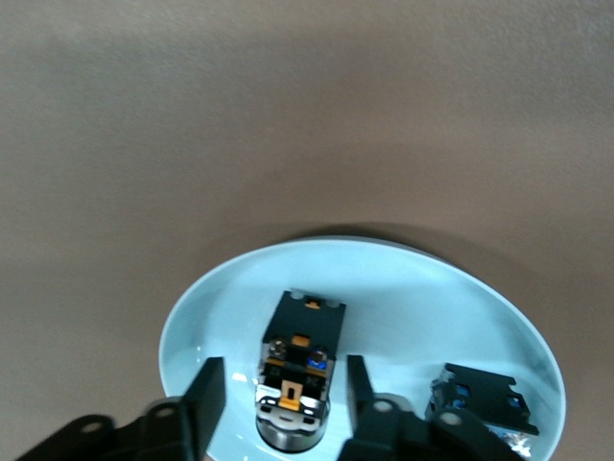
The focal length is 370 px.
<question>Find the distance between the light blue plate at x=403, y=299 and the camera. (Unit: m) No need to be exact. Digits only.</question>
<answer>0.15</answer>
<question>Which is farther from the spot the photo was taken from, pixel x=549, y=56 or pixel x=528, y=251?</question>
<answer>pixel x=528, y=251</answer>
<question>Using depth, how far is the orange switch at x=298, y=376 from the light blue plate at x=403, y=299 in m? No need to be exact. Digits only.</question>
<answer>0.05</answer>
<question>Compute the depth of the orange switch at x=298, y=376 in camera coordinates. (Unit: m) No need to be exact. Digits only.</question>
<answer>0.14</answer>
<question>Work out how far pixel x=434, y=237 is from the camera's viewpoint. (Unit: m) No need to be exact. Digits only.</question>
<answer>0.14</answer>
